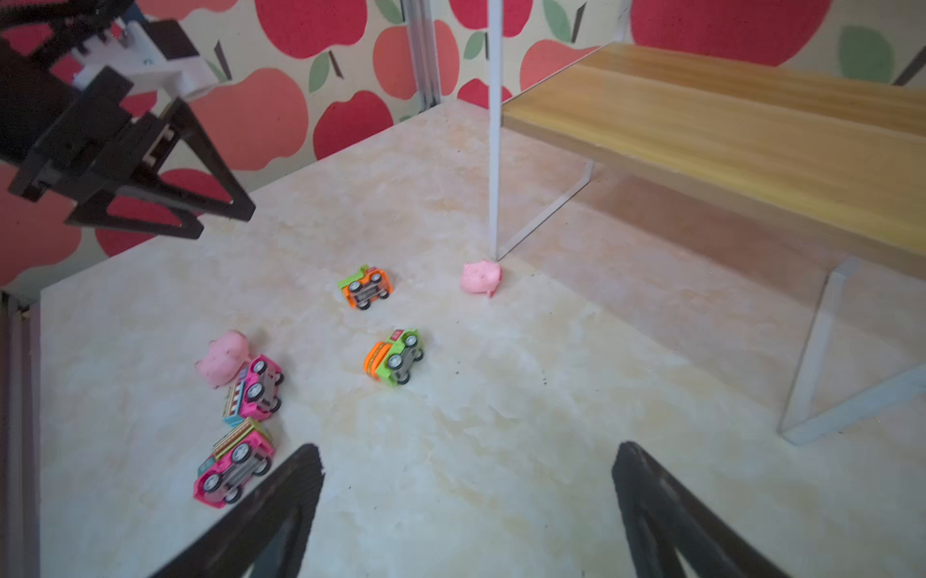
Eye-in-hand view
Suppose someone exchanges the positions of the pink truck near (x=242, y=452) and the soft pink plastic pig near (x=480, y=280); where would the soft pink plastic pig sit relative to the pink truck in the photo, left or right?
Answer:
left
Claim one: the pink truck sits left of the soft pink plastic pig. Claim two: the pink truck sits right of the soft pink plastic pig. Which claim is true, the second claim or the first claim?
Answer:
the first claim
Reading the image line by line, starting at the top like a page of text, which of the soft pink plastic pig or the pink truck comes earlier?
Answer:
the soft pink plastic pig
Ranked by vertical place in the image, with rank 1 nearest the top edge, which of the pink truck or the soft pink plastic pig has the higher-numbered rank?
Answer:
the pink truck
